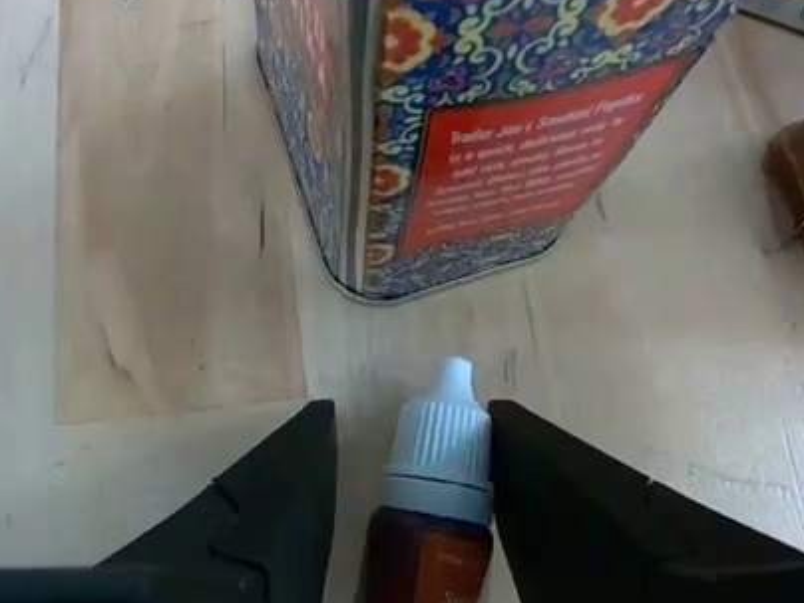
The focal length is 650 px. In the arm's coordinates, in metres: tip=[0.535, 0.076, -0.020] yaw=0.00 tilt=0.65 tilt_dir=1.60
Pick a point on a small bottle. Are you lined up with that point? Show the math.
Small bottle: pixel (418, 530)
Spot straight below the gripper: (425, 438)
Gap right in the picture ≈ -0.002 m
Gap up in the picture ≈ -0.015 m
Picture right, in the arm's axes = (cos(yaw), sin(yaw)) = (cos(0.00), sin(0.00)) = (1.000, 0.000)
Picture up, in the arm's axes = (-sin(yaw), cos(yaw)) = (0.000, 1.000)
Move = gap right × picture right + gap up × picture up = -0.002 × (1.000, 0.000) + (-0.015) × (0.000, 1.000) = (-0.002, -0.015) m
New position = tip + move = (0.535, 0.076) + (-0.002, -0.015) = (0.533, 0.061) m
Distance to move = √((-0.002)² + (-0.015)²) = 0.015 m
Lined up (within 0.02 m)? 0.015 < 0.02, so yes
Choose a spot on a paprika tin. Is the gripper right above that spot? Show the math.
Paprika tin: pixel (496, 110)
Spot straight below the gripper: (425, 438)
Gap right in the picture ≈ 0.005 m
Gap up in the picture ≈ 0.029 m
Picture right, in the arm's axes = (cos(yaw), sin(yaw)) = (cos(0.00), sin(0.00)) = (1.000, 0.000)
Picture up, in the arm's axes = (-sin(yaw), cos(yaw)) = (0.000, 1.000)
Move = gap right × picture right + gap up × picture up = 0.005 × (1.000, 0.000) + 0.029 × (0.000, 1.000) = (0.005, 0.029) m
New position = tip + move = (0.535, 0.076) + (0.005, 0.029) = (0.540, 0.105) m
Distance to move = √(0.005² + 0.029²) = 0.029 m
Lined up (within 0.02 m)? 0.029 ≥ 0.02, so no
